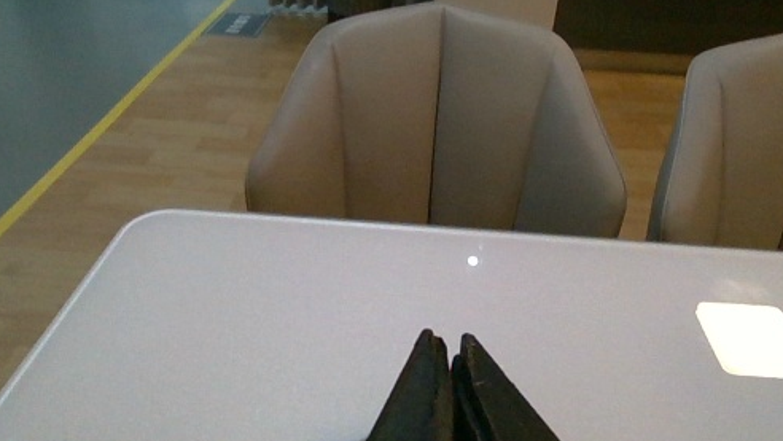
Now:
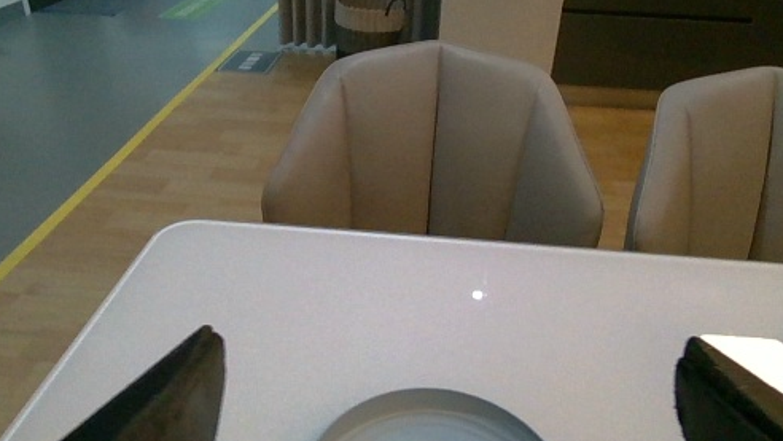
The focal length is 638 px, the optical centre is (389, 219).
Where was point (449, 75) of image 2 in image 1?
[453, 41]
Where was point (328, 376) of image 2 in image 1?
[320, 394]
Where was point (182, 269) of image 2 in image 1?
[154, 264]
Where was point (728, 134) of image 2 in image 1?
[763, 106]
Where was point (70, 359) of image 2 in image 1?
[22, 375]
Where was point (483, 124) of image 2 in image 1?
[491, 96]
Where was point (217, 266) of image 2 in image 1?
[194, 260]
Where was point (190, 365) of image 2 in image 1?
on the gripper
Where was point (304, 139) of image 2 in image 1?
[291, 114]
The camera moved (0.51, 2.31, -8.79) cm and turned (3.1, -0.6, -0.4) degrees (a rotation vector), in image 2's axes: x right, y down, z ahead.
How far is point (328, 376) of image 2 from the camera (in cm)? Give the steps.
Same point in image 1: (320, 394)
Lens distortion: small
Corrected for the turn = (320, 394) rotated by (-3.1, 0.6, 0.4) degrees = (324, 431)
Shift in y = 431 − 376 = 55 px
Pixels from centre = 431 − 219 = 212 px
Depth = (focal length × move down − pixels from centre × move ahead) / shift = (638 × 2.31 − 212 × (-8.79)) / 55 = (1473.78 − (-1863.48)) / 55 = 3337.26 / 55 = 60.7 cm
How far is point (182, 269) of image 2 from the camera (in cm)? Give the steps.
Same point in image 1: (154, 264)
Lens distortion: small
Corrected for the turn = (154, 264) rotated by (-3.1, 0.6, 0.4) degrees = (160, 297)
Shift in y = 297 − 269 = 28 px
Pixels from centre = 297 − 219 = 78 px
Depth = (focal length × move down − pixels from centre × move ahead) / shift = (638 × 2.31 − 78 × (-8.79)) / 28 = (1473.78 − (-685.62)) / 28 = 2159.4 / 28 = 77.1 cm
